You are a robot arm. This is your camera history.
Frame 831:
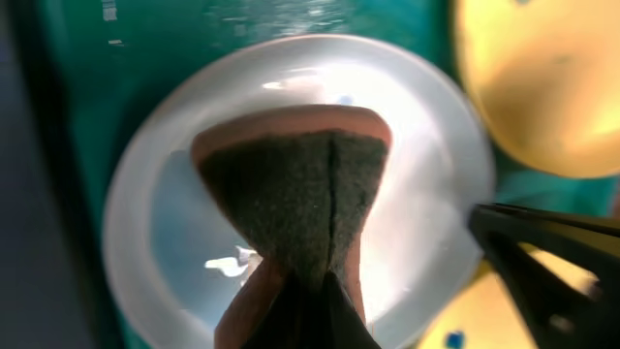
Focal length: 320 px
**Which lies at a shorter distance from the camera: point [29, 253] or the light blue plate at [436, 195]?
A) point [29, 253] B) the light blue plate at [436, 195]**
A

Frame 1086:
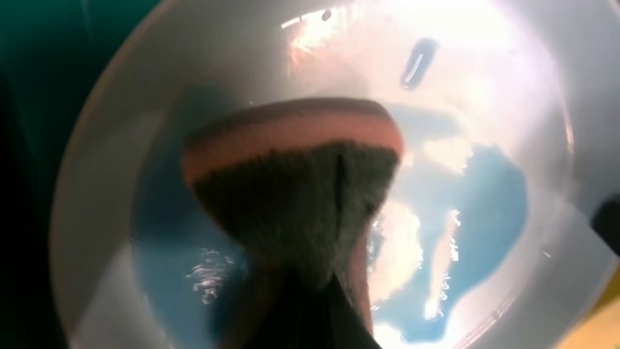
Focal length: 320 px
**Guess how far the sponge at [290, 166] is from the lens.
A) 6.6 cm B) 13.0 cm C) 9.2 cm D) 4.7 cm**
C

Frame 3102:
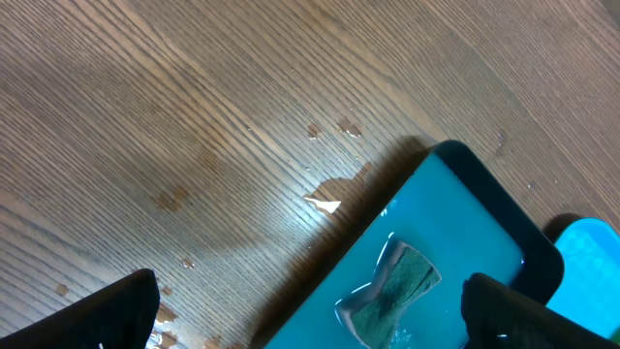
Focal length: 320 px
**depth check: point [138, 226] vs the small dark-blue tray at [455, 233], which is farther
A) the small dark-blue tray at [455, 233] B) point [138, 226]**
A

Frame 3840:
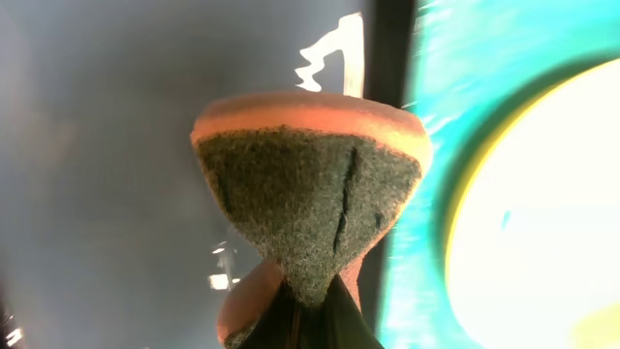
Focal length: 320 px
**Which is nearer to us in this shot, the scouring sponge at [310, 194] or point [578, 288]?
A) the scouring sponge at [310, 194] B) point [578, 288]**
A

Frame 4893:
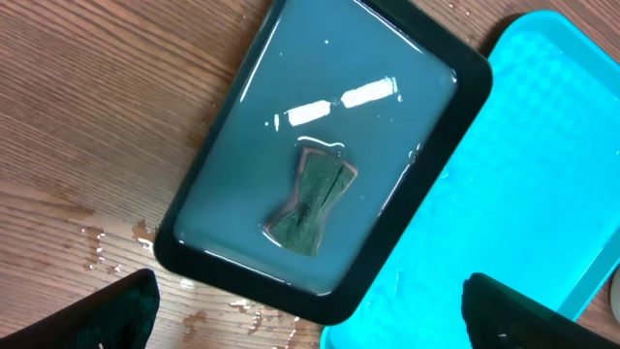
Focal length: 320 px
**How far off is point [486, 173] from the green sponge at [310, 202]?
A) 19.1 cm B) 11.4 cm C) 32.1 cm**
A

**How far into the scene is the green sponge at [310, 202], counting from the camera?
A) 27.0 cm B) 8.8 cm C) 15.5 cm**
A

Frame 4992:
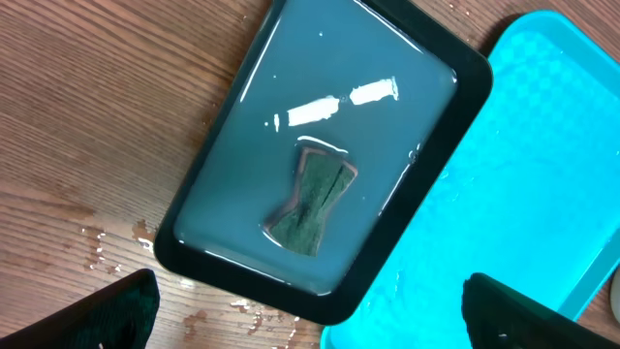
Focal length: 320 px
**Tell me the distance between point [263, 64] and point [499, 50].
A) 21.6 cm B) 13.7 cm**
A

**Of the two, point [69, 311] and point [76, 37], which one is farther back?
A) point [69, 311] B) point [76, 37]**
B

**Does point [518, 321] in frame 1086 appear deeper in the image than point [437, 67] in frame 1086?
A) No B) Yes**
B

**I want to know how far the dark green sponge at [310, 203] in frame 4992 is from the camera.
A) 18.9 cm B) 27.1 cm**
B

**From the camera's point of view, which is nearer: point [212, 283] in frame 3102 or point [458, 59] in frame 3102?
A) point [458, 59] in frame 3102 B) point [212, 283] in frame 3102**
B

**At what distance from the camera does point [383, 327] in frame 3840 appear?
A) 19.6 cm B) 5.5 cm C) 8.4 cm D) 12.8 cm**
A

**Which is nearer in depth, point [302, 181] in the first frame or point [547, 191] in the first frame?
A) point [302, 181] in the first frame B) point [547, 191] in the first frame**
A

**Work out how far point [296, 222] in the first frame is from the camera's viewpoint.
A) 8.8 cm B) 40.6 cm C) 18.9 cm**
A

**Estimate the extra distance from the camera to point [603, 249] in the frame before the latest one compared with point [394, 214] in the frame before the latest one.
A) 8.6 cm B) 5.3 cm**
A

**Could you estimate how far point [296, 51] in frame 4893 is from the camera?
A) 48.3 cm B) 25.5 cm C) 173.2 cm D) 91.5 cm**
B

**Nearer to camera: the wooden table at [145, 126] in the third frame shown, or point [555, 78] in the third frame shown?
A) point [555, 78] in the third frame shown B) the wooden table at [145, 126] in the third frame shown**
B

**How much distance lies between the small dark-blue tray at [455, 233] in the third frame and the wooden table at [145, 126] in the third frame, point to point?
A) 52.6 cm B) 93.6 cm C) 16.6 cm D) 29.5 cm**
D

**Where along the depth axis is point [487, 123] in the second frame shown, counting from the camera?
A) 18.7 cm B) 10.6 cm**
B

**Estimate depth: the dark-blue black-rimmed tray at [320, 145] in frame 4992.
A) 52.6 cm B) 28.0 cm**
B

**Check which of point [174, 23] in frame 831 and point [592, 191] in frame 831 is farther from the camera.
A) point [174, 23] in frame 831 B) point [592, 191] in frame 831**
B

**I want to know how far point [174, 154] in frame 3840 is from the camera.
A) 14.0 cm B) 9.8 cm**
A

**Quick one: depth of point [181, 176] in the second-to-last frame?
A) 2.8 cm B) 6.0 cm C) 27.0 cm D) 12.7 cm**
C

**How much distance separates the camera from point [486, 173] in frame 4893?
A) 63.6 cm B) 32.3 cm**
B

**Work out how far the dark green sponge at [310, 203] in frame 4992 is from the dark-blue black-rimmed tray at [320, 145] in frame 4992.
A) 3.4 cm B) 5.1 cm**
B

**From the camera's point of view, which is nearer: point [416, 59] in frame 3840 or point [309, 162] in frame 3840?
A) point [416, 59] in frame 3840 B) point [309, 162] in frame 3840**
B

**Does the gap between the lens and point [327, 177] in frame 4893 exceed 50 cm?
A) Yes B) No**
B

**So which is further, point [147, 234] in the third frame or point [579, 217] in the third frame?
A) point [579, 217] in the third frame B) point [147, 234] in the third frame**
A

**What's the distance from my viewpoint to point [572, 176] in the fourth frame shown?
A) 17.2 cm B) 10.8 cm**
A

